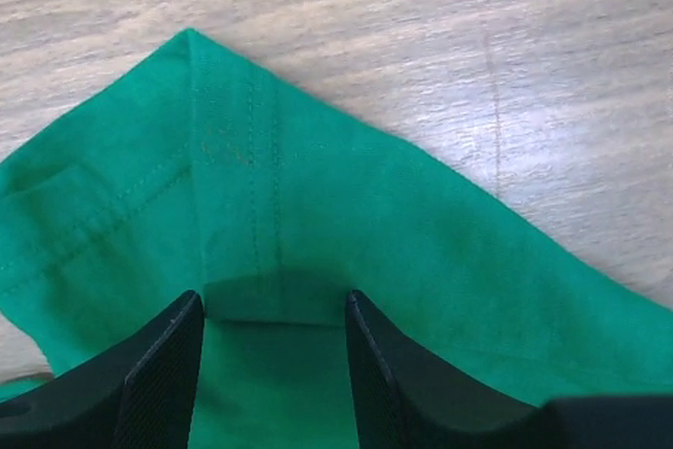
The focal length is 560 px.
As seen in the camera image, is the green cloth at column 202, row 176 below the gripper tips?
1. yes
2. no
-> 2.
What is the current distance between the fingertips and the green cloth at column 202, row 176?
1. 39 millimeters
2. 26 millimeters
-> 1.
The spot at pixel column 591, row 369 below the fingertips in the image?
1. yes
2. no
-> 1.
